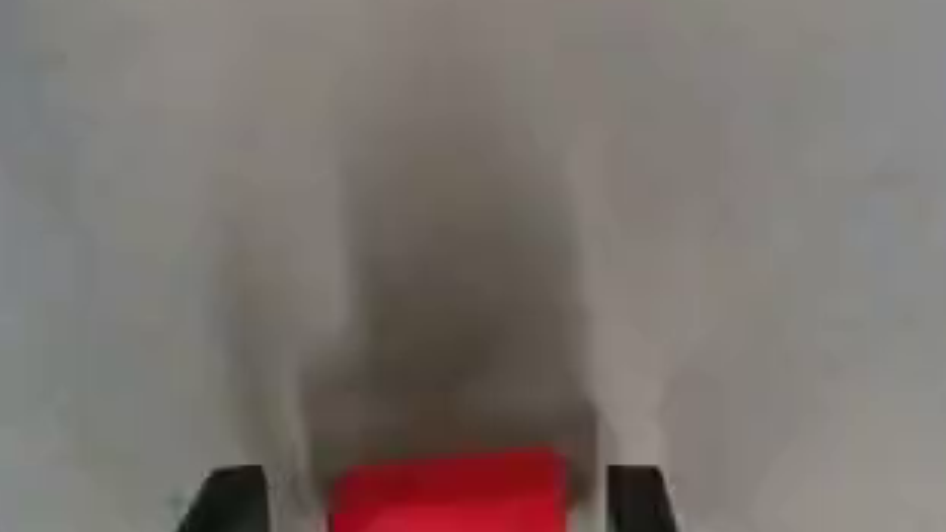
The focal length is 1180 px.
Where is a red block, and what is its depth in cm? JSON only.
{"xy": [460, 512], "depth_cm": 15.8}
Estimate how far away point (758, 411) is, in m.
0.166
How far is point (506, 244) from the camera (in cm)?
16.2
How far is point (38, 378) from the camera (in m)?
0.167
